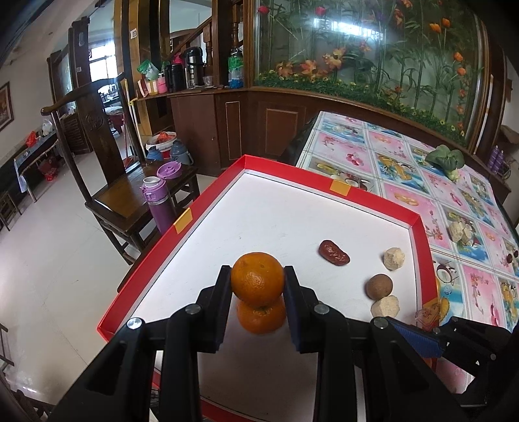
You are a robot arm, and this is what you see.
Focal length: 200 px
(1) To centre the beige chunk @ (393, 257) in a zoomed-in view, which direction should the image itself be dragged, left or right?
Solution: Left
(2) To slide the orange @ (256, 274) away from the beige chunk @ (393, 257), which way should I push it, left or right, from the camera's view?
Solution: Left
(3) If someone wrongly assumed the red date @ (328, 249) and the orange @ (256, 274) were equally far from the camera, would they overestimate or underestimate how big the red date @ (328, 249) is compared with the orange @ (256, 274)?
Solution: Underestimate
